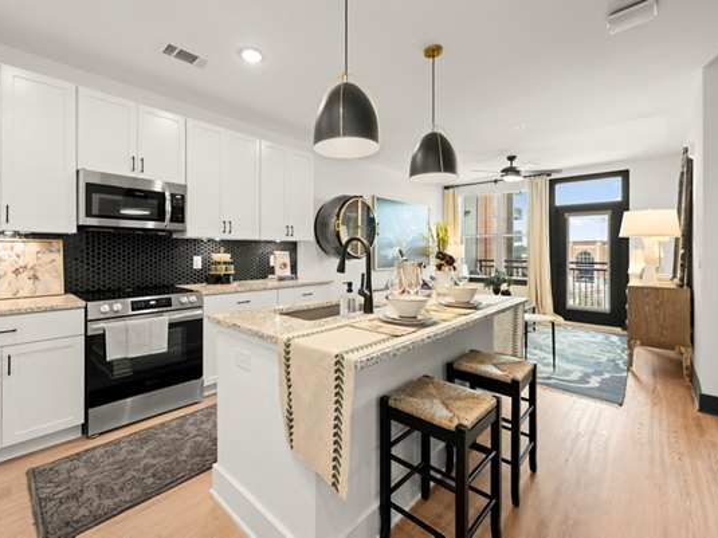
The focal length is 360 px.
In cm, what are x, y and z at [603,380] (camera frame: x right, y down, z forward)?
(240, 110, 364)

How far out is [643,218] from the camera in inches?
154

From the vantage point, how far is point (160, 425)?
100 inches

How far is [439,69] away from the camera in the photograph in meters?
2.82

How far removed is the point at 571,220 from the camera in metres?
6.41

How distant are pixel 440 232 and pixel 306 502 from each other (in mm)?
2159

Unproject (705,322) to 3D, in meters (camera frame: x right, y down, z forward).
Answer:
(2.76, 0.43, 3.00)

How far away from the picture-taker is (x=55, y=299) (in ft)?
7.96

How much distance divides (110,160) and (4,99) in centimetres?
65

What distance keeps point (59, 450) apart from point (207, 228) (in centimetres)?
195

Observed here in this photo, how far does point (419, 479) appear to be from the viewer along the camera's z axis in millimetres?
1897

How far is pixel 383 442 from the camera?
1529 millimetres

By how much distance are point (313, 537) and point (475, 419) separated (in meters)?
0.77

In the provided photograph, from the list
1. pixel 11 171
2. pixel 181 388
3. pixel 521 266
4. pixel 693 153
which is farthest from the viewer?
pixel 521 266

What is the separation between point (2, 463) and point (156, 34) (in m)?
2.87

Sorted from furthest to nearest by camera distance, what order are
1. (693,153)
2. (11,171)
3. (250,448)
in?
(693,153)
(11,171)
(250,448)

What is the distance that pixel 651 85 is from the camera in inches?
127

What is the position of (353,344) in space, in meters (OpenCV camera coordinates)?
(-0.02, 0.28, 1.34)

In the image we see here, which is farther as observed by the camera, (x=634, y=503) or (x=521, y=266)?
(x=521, y=266)

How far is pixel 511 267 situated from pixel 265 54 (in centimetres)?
601

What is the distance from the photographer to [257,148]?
368 centimetres

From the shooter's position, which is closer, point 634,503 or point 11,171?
point 634,503

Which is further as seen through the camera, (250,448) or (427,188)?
(427,188)
